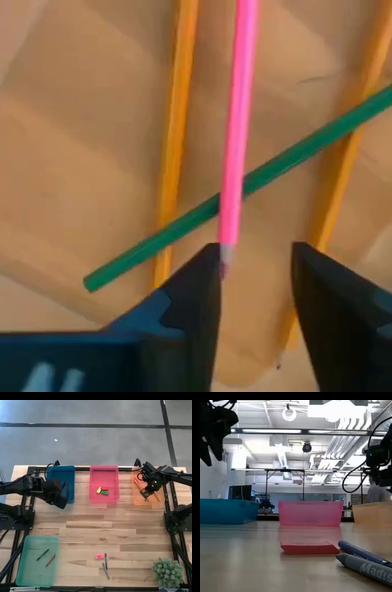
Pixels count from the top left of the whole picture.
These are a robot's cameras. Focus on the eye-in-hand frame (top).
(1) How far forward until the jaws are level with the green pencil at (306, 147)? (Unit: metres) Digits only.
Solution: 0.047
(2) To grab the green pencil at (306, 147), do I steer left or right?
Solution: right
